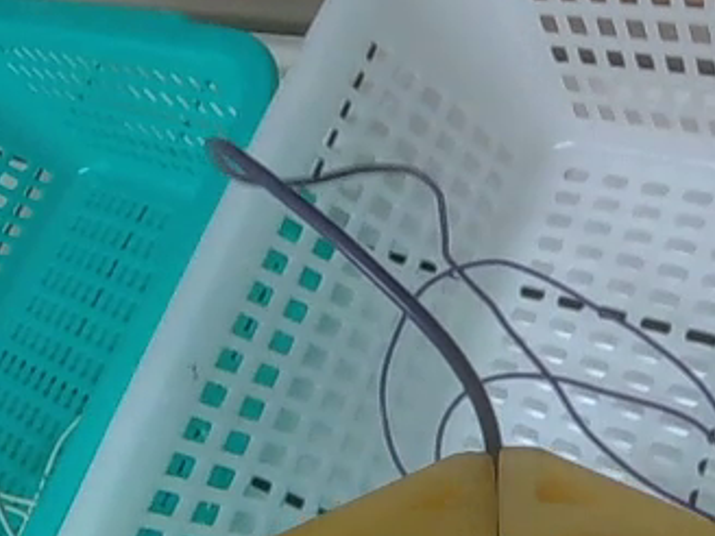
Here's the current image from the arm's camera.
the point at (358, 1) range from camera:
10.5 in
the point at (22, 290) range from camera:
18.6 in
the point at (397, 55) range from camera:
10.8 in
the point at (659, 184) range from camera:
11.6 in
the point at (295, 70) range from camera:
10.5 in
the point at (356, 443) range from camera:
11.5 in
